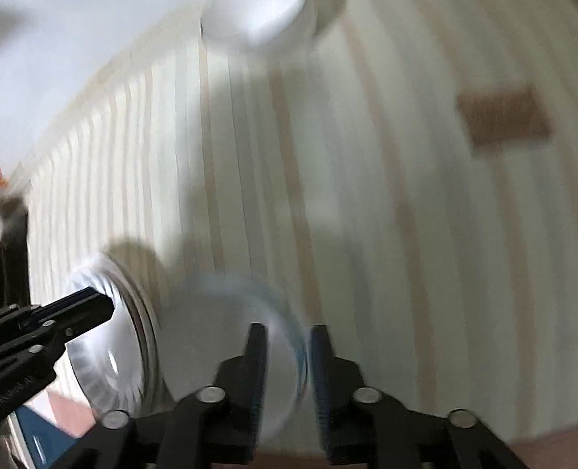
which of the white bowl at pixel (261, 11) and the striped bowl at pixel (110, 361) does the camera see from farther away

the striped bowl

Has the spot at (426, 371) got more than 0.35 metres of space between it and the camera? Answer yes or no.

no

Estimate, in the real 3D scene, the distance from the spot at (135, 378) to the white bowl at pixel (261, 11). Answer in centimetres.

39.6 centimetres

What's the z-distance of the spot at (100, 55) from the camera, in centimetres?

31.3 centimetres

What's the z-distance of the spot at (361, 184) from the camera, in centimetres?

23.2 centimetres

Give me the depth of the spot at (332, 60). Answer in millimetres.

251 millimetres

